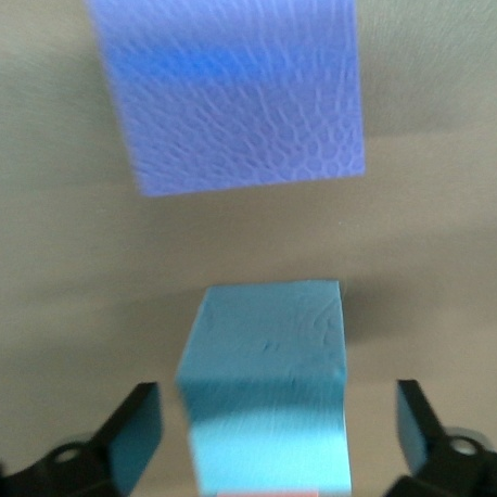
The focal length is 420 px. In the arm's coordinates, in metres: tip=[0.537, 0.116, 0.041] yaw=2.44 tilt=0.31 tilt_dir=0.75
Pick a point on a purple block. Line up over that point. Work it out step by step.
Purple block: pixel (233, 79)
Where the gripper would land: (278, 391)
Offset right in the picture ≈ -0.005 m
Offset up in the picture ≈ 0.115 m
Picture right, in the arm's axes = (cos(yaw), sin(yaw)) = (cos(2.44), sin(2.44)) = (-0.764, 0.645)
Picture up, in the arm's axes = (-sin(yaw), cos(yaw)) = (-0.645, -0.764)
Move = offset right * picture right + offset up * picture up = -0.005 * (-0.764, 0.645) + 0.115 * (-0.645, -0.764) = (-0.070, -0.091) m
New position = tip + move = (0.537, 0.116) + (-0.070, -0.091) = (0.467, 0.025) m
Distance to move = sqrt((-0.070)^2 + (-0.091)^2) = 0.115 m
Lined up to begin with (within 0.02 m)? 0.115 >= 0.02, so no
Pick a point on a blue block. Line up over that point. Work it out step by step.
Blue block: pixel (266, 356)
Where the gripper would land: (278, 391)
Offset right in the picture ≈ -0.003 m
Offset up in the picture ≈ 0.025 m
Picture right, in the arm's axes = (cos(yaw), sin(yaw)) = (cos(2.44), sin(2.44)) = (-0.764, 0.645)
Picture up, in the arm's axes = (-sin(yaw), cos(yaw)) = (-0.645, -0.764)
Move = offset right * picture right + offset up * picture up = -0.003 * (-0.764, 0.645) + 0.025 * (-0.645, -0.764) = (-0.014, -0.021) m
New position = tip + move = (0.537, 0.116) + (-0.014, -0.021) = (0.523, 0.095) m
Distance to move = sqrt((-0.014)^2 + (-0.021)^2) = 0.025 m
Lined up to begin with (within 0.02 m)? 0.025 >= 0.02, so no
